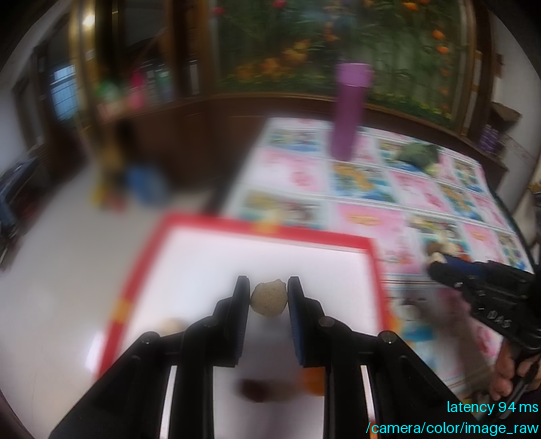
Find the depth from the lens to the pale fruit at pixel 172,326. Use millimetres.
150
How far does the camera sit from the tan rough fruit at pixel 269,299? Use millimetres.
116
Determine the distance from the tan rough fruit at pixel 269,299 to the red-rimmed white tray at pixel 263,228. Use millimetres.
135
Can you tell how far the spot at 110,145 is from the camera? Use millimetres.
1377
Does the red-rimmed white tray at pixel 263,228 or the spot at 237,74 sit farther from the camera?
spot at 237,74
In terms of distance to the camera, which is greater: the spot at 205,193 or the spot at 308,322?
spot at 205,193
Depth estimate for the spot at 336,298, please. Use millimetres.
205
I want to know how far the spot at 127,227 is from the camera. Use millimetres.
1363
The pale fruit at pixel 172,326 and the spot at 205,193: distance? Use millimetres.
1555
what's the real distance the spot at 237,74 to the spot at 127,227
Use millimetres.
1378
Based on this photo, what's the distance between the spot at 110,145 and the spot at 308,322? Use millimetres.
2098
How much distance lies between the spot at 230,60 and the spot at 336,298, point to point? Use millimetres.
1466
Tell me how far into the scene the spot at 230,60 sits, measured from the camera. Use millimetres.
1021
